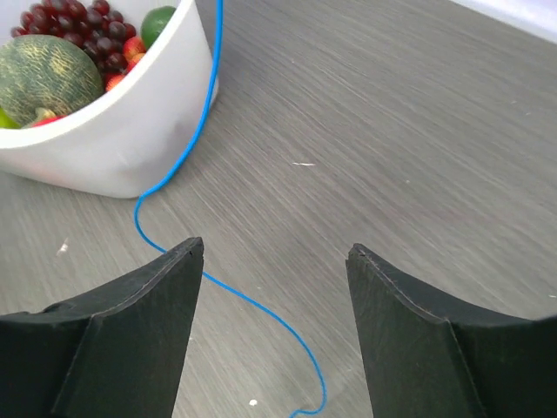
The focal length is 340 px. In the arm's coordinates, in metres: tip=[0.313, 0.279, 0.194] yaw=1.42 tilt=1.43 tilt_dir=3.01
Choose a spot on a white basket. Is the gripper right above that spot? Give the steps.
White basket: pixel (113, 148)
Where the gripper would land: (310, 334)
Error right in the image ≈ -0.167 m
Error up in the image ≈ 0.149 m
Image right, in the arm's axes = (cos(yaw), sin(yaw)) = (cos(1.42), sin(1.42)) = (0.150, 0.989)
Image up, in the arm's axes = (-sin(yaw), cos(yaw)) = (-0.989, 0.150)
Move = error right × image right + error up × image up = -0.167 × (0.150, 0.989) + 0.149 × (-0.989, 0.150) = (-0.172, -0.143) m
New position = tip + move = (0.313, 0.279) + (-0.172, -0.143) = (0.141, 0.136) m
Length of the move = √((-0.172)² + (-0.143)²) = 0.224 m
Lined up (within 0.02 m)? 0.224 ≥ 0.02, so no
